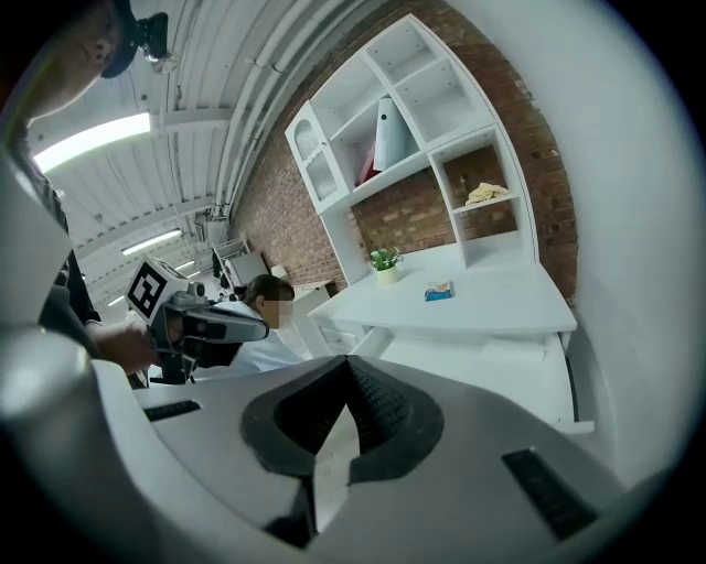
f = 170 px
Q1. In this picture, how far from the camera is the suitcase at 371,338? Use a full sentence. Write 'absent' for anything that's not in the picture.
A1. absent

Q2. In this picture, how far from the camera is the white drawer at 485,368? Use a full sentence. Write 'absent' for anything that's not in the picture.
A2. The depth of the white drawer at 485,368 is 12.7 inches.

